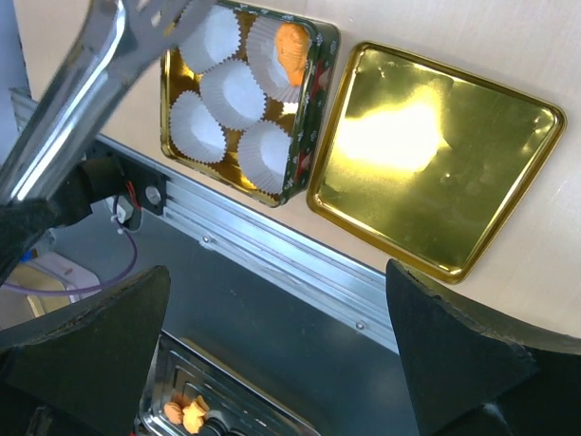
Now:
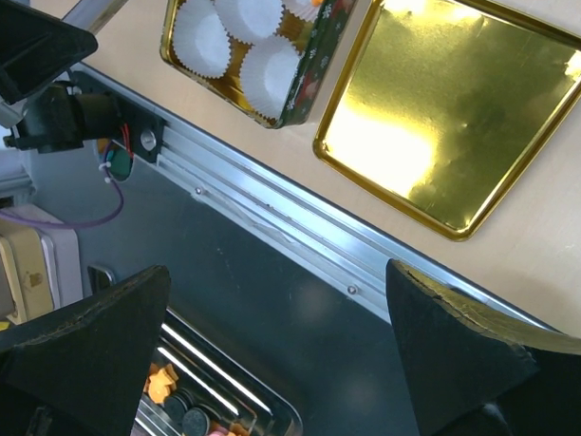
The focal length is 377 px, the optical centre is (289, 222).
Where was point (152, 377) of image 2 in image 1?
[185, 410]
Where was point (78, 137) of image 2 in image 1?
[85, 204]
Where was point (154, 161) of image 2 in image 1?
[161, 213]
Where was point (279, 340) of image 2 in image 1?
[298, 370]
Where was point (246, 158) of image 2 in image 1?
[246, 208]
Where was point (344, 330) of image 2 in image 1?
[357, 360]
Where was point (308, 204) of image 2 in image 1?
[309, 250]
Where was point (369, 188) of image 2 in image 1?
[364, 236]
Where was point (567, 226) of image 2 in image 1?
[554, 266]
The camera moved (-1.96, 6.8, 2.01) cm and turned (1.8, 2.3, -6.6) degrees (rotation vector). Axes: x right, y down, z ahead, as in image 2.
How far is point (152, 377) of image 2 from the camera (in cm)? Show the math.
In image 1: (185, 410)
Lens distortion: small
With the camera's turn undone = (185, 410) rotated by (-1.8, -2.3, 6.6) degrees = (144, 413)
Shift in y = 413 − 377 = 36 px
Pixels from centre = 413 − 222 = 191 px
Depth = (focal length × move down − pixels from centre × move ahead) / shift = (377 × 6.8 − 191 × 2.01) / 36 = (2563.6 − 383.91) / 36 = 2179.69 / 36 = 60.5 cm
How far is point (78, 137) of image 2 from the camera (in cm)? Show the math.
In image 1: (85, 204)
Lens distortion: small
With the camera's turn undone = (85, 204) rotated by (-1.8, -2.3, 6.6) degrees = (68, 191)
Shift in y = 191 − 137 = 54 px
Pixels from centre = 191 − 222 = -31 px
Depth = (focal length × move down − pixels from centre × move ahead) / shift = (377 × 6.8 − (-31) × 2.01) / 54 = (2563.6 − (-62.31)) / 54 = 2625.91 / 54 = 48.6 cm
